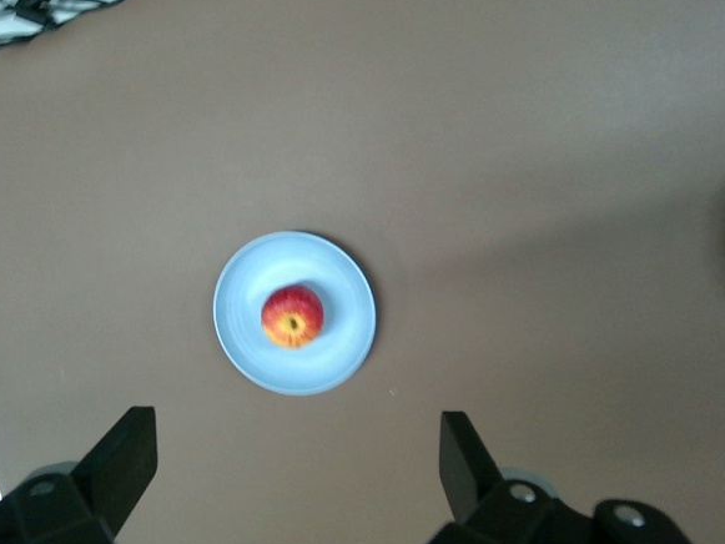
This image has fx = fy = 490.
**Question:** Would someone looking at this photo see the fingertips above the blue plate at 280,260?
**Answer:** No

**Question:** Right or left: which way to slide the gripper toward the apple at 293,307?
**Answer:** left

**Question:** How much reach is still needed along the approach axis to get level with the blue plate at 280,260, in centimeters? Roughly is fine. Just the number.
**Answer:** 44

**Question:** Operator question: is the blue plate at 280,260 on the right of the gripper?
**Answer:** No

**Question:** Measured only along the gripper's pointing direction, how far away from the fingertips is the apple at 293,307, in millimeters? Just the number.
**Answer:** 379

